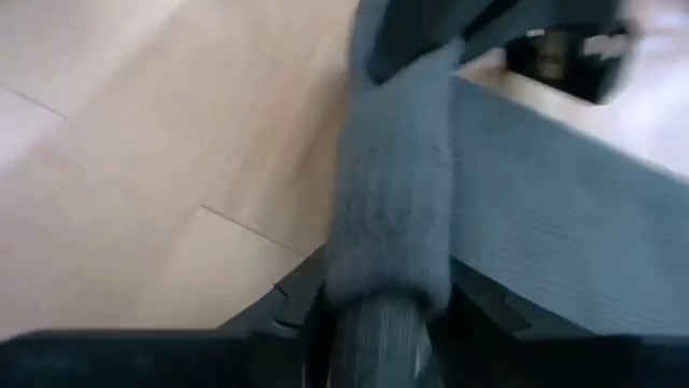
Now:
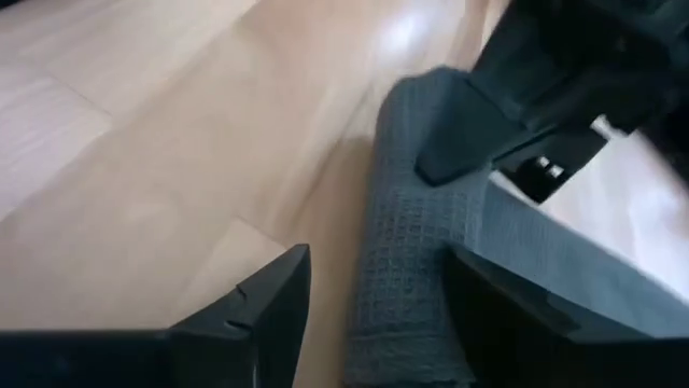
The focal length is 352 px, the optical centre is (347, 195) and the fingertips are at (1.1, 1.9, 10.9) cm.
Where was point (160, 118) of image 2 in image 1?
[113, 107]
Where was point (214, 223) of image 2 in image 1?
[176, 216]
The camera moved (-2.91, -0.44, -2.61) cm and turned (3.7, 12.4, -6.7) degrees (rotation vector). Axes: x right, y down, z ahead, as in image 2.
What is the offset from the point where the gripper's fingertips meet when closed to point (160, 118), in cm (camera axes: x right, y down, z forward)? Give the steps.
Match in image 1: (113, 107)
Lens distortion: small
Without the rotation = (113, 107) rotated by (-3.7, -12.4, 6.7) degrees = (3, 80)
Disparity in x = 3 - 160 = -157 px
Pixels from centre = 3 - 347 = -344 px
Depth = (focal length * move right - pixels from centre * move ahead) / disparity = (352 * (-2.91) - (-344) * (-2.61)) / (-157) = (-1024.32 - 897.84) / (-157) = -1922.16 / (-157) = 12.2 cm
Right of the camera = (x - centre x) * depth / focal length = (160 - 347) * 12.2 / 352 = -6.5 cm
Down from the camera = (y - centre y) * depth / focal length = (118 - 195) * 12.2 / 352 = -2.7 cm
From the fingertips = (right, down, depth) - fingertips = (-6.5, -2.7, 12.2) - (1.1, 1.9, 10.9) = (-7.6, -4.6, 1.3) cm
Is that point where the fingertips would close? no
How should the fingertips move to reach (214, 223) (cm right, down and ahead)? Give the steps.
Match in image 1: (176, 216)
Lens distortion: small
Without the rotation = (176, 216) rotated by (-3.7, -12.4, 6.7) degrees = (65, 216)
Disparity in x = 65 - 214 = -149 px
Pixels from centre = 65 - 347 = -282 px
Depth = (focal length * move right - pixels from centre * move ahead) / disparity = (352 * (-2.91) - (-282) * (-2.61)) / (-149) = (-1024.32 - 736.02) / (-149) = -1760.34 / (-149) = 11.8 cm
Right of the camera = (x - centre x) * depth / focal length = (214 - 347) * 11.8 / 352 = -4.5 cm
Down from the camera = (y - centre y) * depth / focal length = (223 - 195) * 11.8 / 352 = 0.9 cm
From the fingertips = (right, down, depth) - fingertips = (-4.5, 0.9, 11.8) - (1.1, 1.9, 10.9) = (-5.6, -1.0, 0.9) cm
Is that point where the fingertips would close? no
